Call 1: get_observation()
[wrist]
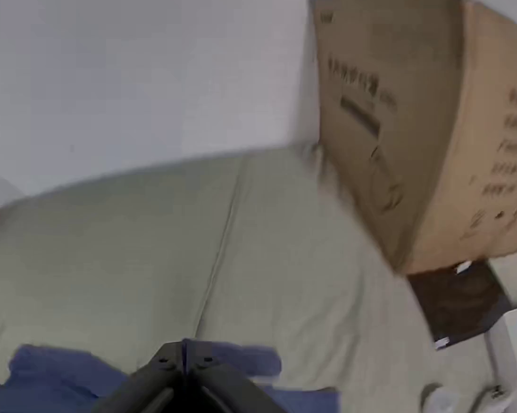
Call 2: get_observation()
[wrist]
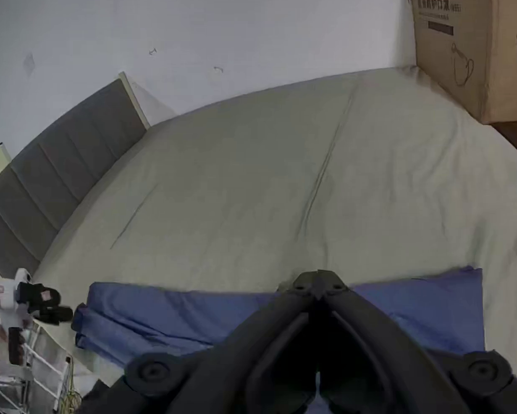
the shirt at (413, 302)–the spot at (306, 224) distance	0.20 m
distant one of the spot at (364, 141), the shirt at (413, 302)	The spot at (364, 141)
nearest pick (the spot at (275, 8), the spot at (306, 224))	The spot at (306, 224)
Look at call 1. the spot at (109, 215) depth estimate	0.69 m
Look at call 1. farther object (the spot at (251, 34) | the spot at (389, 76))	The spot at (251, 34)
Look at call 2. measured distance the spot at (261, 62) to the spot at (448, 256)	1.05 m
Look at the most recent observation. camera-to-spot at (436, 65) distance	0.56 m
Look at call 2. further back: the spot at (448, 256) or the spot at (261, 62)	The spot at (261, 62)
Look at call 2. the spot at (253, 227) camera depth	0.42 m
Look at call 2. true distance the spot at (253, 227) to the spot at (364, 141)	0.31 m
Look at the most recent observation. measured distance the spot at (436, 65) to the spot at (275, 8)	0.70 m
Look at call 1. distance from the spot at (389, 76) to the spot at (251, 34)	0.47 m
